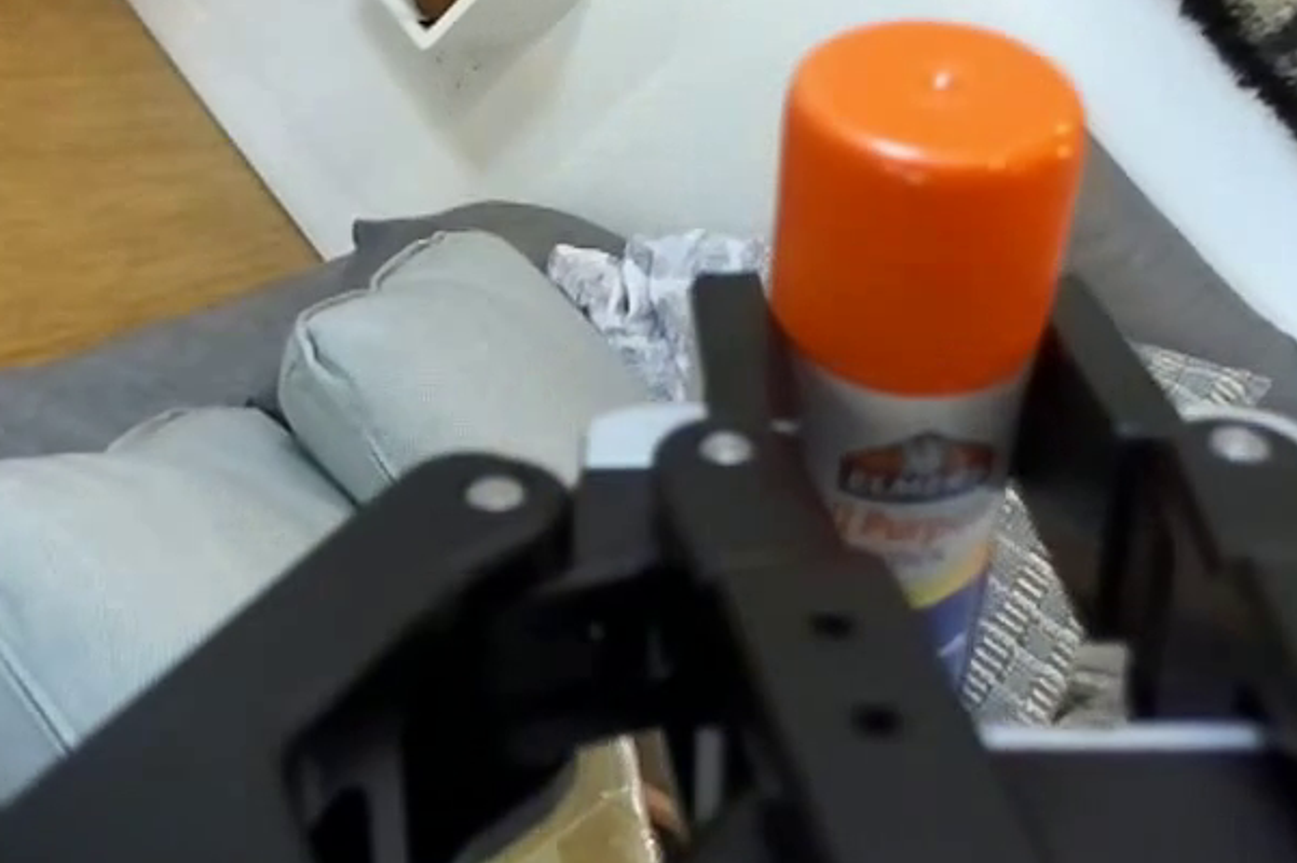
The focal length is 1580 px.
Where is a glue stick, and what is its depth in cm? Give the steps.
Location: (931, 117)
Edge pixels: (773, 307), (1027, 367)
Apparent size = √((1027 − 773)² + (367 − 307)²) = 261 px
True size ≈ 2.5 cm
Depth = focal length × true size ÷ apparent size = 1580 × 2.5 ÷ 261 = 15.1 cm
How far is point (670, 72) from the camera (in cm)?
235.1
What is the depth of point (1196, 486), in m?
0.125
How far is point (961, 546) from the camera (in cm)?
16.3
